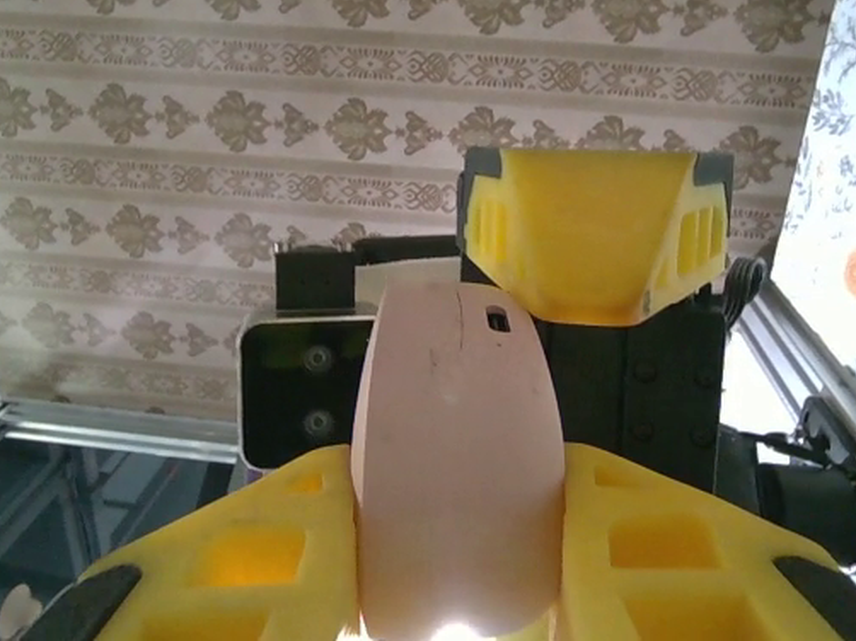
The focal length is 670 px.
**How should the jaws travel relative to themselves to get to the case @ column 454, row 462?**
0 mm left, 12 mm up and 9 mm back in the gripper frame.

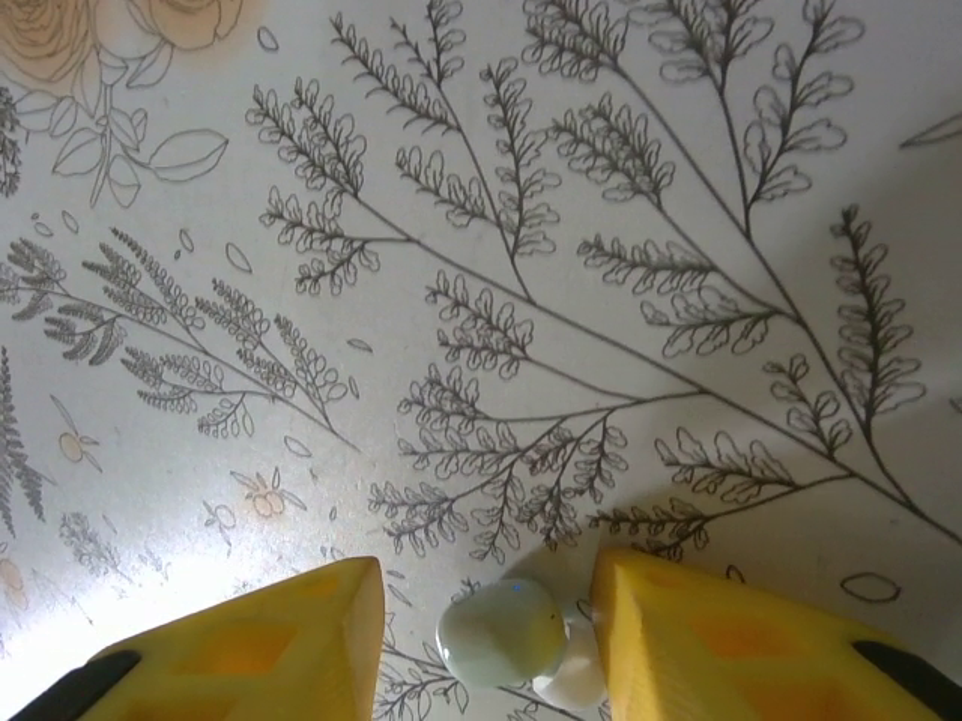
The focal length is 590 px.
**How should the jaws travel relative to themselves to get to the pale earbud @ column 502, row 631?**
1 mm right, 4 mm down and 6 mm back in the gripper frame.

